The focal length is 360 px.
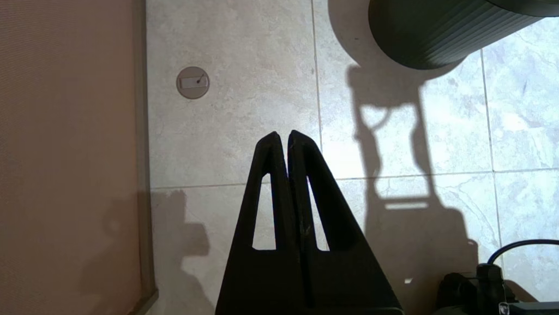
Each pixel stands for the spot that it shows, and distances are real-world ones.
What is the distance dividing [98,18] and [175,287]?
1.408ft

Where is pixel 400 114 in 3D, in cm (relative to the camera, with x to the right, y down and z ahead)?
(21.2, -7.5, 65.6)

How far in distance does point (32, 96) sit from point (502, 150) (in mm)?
716

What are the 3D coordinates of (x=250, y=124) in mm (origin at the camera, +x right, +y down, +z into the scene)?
(-55, -58, 630)

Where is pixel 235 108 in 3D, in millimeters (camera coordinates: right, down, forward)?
(-81, -86, 630)

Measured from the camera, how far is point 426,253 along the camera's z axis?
0.640m

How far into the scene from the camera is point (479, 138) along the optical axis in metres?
0.664

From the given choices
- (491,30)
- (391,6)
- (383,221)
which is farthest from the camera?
(383,221)

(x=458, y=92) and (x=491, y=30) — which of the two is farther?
(x=458, y=92)

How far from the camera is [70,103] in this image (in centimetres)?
35.8

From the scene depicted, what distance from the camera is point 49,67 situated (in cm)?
32.3

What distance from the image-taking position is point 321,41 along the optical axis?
656mm

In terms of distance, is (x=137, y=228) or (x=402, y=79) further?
(x=402, y=79)

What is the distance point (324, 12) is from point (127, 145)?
422 mm

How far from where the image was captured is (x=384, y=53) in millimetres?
665

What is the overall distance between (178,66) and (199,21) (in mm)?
92

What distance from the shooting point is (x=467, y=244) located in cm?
64.6

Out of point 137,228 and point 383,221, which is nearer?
point 137,228

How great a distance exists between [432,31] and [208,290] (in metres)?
0.534

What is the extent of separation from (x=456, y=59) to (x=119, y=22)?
54.8 cm

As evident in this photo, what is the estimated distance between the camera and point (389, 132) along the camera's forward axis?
25.64 inches

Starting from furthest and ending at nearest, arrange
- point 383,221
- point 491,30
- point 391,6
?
1. point 383,221
2. point 391,6
3. point 491,30

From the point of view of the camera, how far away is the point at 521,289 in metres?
0.643
